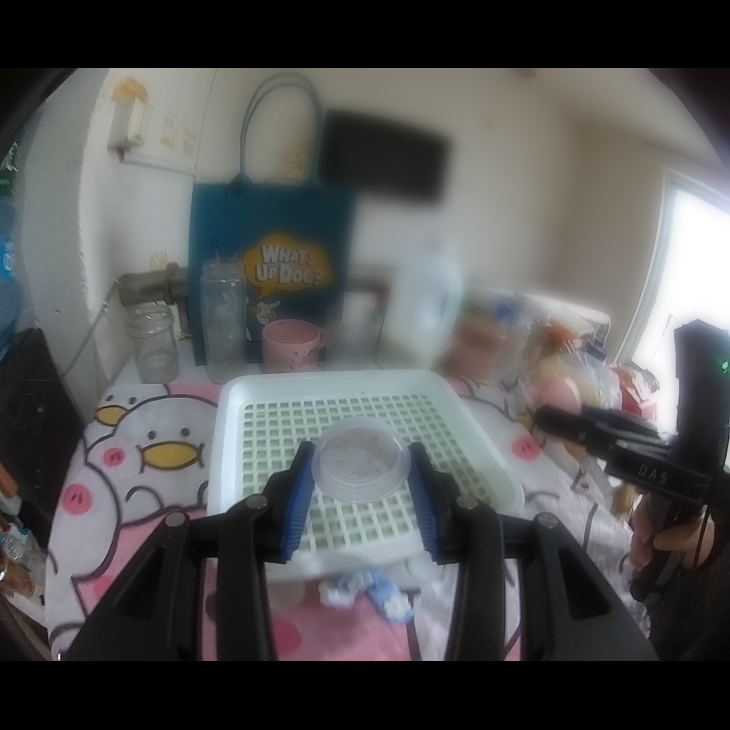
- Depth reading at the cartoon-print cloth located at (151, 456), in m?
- 0.243 metres
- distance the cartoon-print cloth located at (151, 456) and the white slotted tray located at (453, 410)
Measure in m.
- 0.394 metres
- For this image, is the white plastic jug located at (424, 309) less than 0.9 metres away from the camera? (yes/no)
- Yes
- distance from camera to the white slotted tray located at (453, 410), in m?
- 0.376 metres
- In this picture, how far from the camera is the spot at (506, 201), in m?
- 1.504 metres
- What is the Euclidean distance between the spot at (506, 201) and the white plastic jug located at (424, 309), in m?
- 1.815 metres
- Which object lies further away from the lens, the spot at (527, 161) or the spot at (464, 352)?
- The spot at (527, 161)
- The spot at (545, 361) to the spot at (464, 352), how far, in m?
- 0.171 metres
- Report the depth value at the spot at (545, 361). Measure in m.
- 0.447 metres
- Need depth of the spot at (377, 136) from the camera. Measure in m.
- 1.067 metres
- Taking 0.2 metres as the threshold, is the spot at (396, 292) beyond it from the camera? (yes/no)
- Yes
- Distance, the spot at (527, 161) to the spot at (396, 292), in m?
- 2.051 metres
